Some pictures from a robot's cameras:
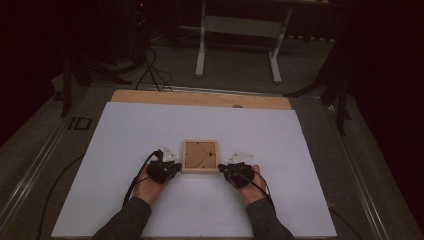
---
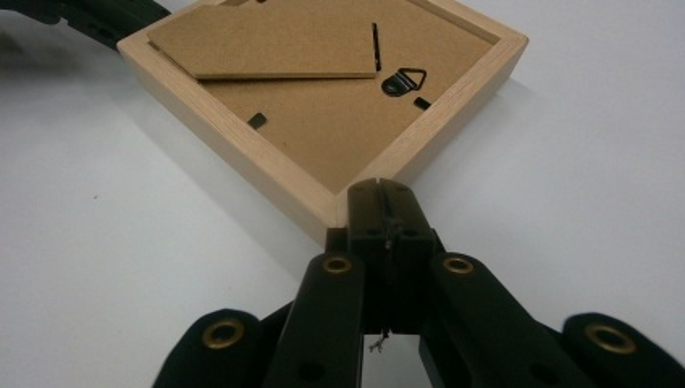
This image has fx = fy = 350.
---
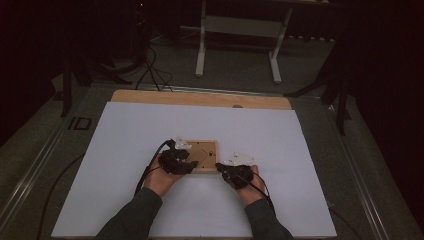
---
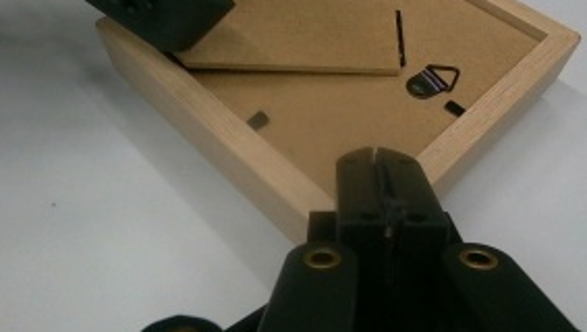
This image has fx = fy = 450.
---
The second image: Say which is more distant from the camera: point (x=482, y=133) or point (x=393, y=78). point (x=482, y=133)
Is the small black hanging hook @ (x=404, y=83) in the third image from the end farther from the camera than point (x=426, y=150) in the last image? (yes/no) yes
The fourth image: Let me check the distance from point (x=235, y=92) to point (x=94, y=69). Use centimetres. 7.7 centimeters
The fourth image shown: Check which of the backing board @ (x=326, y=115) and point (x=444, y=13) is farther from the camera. point (x=444, y=13)
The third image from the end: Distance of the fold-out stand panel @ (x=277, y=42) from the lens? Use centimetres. 13.8 centimeters
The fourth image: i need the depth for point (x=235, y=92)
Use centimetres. 14.4 centimeters
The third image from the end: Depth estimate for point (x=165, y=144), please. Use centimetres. 15.1 centimeters
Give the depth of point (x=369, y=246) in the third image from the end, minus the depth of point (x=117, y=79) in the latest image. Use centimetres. -11.1 centimeters
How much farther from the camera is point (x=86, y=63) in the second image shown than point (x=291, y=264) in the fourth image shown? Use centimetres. 10.5 centimeters
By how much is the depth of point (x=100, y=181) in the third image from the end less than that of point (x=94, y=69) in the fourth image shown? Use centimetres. 4.6 centimeters
